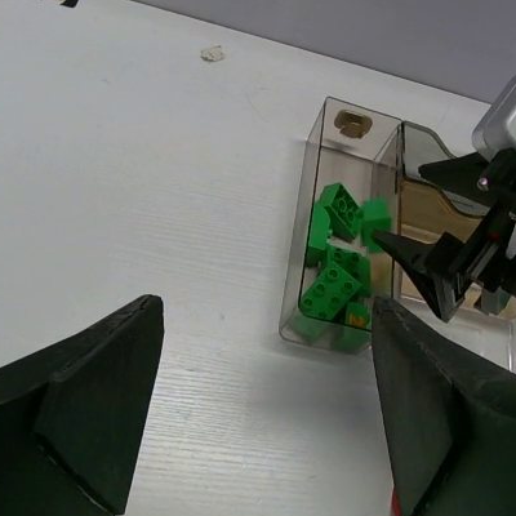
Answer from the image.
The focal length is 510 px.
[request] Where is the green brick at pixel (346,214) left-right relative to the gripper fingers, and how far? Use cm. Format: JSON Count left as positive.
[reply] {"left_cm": -6}
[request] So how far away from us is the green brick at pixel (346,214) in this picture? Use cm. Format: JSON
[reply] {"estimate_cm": 48}
